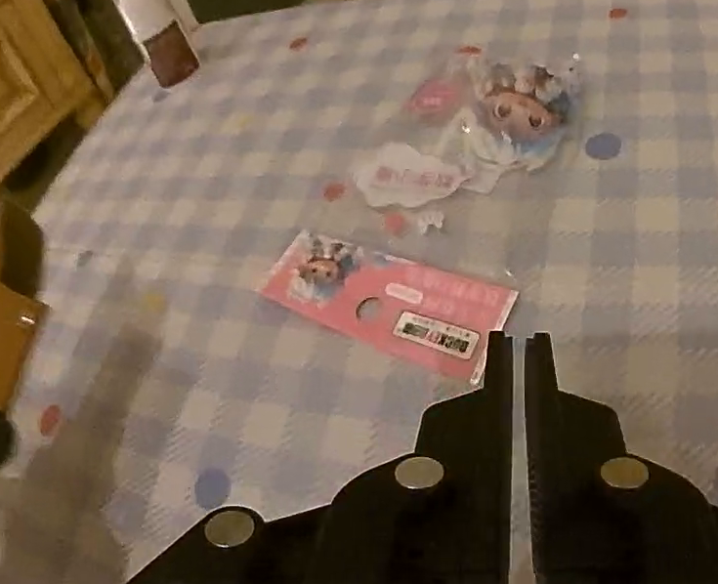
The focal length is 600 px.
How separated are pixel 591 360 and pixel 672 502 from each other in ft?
0.351

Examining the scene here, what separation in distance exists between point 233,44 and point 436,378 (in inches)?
11.15

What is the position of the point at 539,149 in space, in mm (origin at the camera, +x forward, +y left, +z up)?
(222, -70, 55)

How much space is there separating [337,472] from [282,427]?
0.026 metres

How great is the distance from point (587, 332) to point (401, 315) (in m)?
0.062

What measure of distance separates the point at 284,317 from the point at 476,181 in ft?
0.292

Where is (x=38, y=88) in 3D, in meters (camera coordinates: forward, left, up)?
(1.024, 0.657, 0.359)

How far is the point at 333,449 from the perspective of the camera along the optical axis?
18.6 cm

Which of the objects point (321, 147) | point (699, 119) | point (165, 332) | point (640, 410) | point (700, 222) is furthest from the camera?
point (321, 147)

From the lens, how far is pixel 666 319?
0.166 meters

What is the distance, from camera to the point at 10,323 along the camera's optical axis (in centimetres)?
17.3

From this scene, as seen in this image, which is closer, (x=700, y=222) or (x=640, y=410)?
(x=640, y=410)

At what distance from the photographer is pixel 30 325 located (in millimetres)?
173

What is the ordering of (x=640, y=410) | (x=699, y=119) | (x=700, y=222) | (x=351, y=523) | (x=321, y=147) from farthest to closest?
(x=321, y=147) → (x=699, y=119) → (x=700, y=222) → (x=640, y=410) → (x=351, y=523)

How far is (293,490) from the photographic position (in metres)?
0.183

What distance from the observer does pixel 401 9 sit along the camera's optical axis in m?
0.322

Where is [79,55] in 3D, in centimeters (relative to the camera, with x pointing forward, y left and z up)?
(118.7, 66.1, 49.0)

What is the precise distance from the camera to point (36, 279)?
19.0 centimetres

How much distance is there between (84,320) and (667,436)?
0.245 metres

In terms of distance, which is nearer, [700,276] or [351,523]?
[351,523]

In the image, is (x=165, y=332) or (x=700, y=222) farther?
(x=165, y=332)

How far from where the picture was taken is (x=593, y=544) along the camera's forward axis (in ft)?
0.222

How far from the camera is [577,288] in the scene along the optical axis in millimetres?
184
